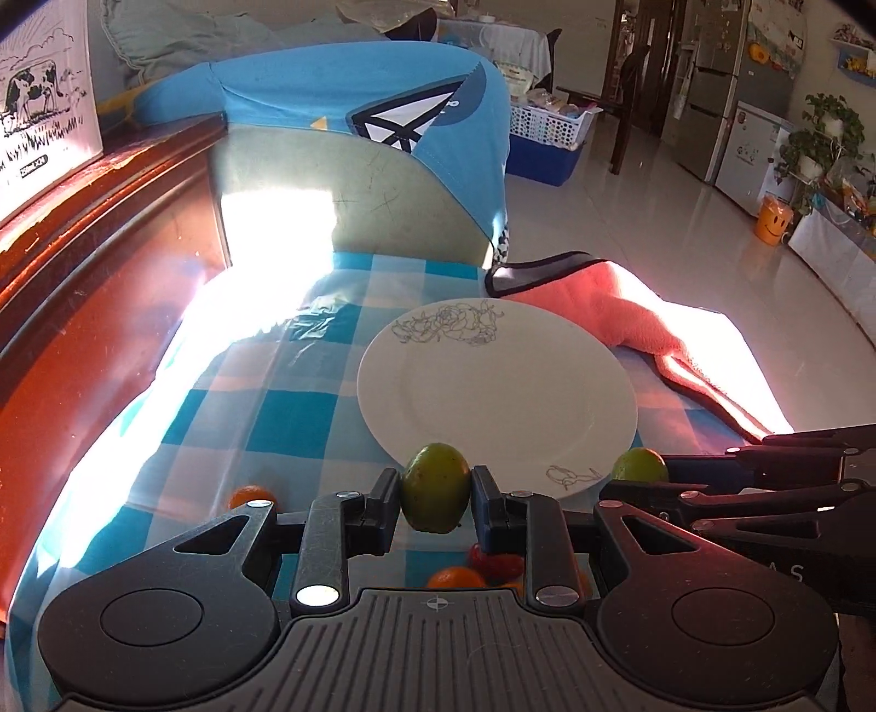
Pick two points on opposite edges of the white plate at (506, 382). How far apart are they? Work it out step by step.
Actual size ≈ 20.5 cm
Opposite edges: (363, 357), (635, 430)
Size in pixels = √((635 - 363)² + (430 - 357)²) = 282 px
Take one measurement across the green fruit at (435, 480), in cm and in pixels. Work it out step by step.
Actual size ≈ 3.3 cm
Opposite edges: (435, 443), (435, 533)
Size in pixels = 533 - 443 = 90 px
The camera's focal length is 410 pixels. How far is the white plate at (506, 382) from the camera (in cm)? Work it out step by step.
Depth = focal length × actual size / size in pixels = 410 × 20.5 / 282 = 29.8 cm
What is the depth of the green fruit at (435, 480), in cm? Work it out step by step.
Depth = focal length × actual size / size in pixels = 410 × 3.3 / 90 = 15.0 cm
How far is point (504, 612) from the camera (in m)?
0.057
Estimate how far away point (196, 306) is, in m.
0.359
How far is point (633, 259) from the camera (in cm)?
123.8
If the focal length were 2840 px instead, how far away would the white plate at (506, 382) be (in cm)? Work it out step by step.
Depth = focal length × actual size / size in pixels = 2840 × 20.5 / 282 = 206.5 cm
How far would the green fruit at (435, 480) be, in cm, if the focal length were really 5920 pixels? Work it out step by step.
Depth = focal length × actual size / size in pixels = 5920 × 3.3 / 90 = 217.1 cm
